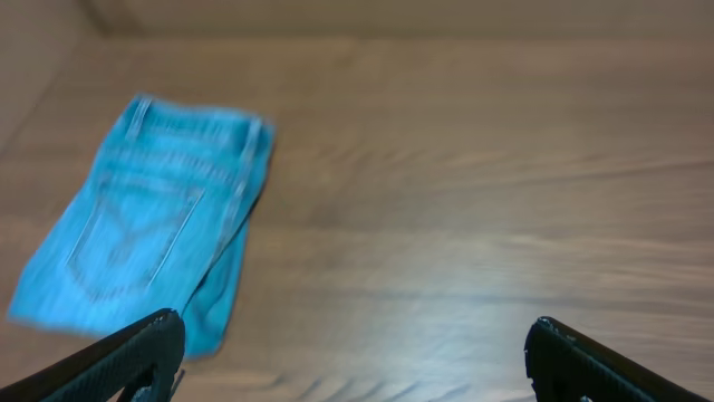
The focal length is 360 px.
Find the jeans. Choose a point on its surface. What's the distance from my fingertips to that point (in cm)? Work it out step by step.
Where the fingertips would meet: at (354, 330), depth ≈ 9.5 cm
Jeans: at (140, 252), depth ≈ 38.8 cm
Ahead = object depth - fingertip depth = 38.8 - 9.5 = 29.3 cm
Right of the fingertips ≈ -23.4 cm
Down from the fingertips ≈ 2.1 cm
Distance = √(ahead² + right² + down²) = √(29.3² + (-23.4)² + 2.1²) = 37.6 cm
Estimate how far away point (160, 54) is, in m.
0.618
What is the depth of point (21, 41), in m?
0.554
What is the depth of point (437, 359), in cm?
36.0
